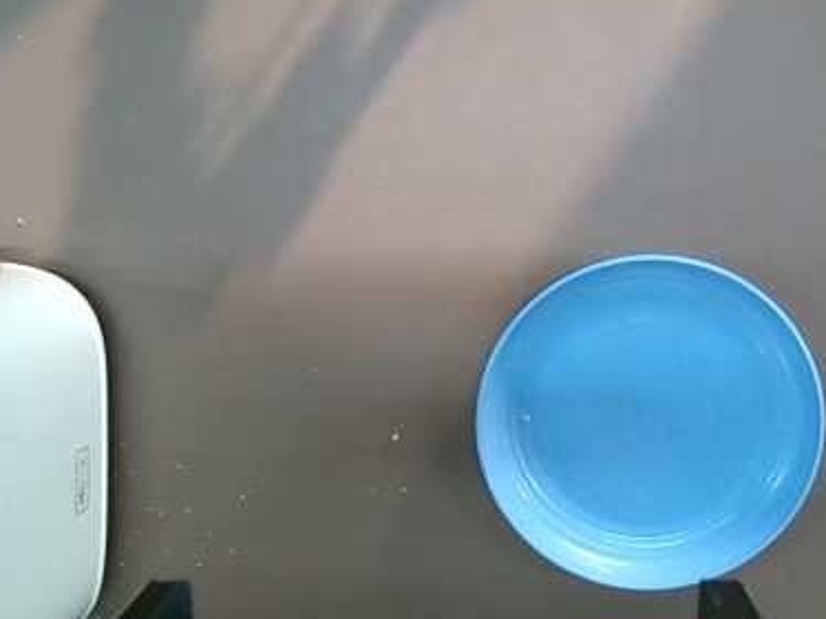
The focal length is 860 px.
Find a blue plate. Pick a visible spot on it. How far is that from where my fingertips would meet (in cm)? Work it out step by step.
Where the fingertips would meet: pixel (448, 598), depth: about 16.4 cm
Blue plate: pixel (650, 414), depth: about 50.9 cm
Ahead = object depth - fingertip depth = 50.9 - 16.4 = 34.5 cm
Right of the fingertips: about 9.8 cm
Down from the fingertips: about 2.1 cm
Distance = sqrt(ahead^2 + right^2 + down^2) = sqrt(34.5^2 + 9.8^2 + 2.1^2) = 35.9 cm
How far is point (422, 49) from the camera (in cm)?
49.0
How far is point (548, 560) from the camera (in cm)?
53.1
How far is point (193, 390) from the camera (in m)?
0.521
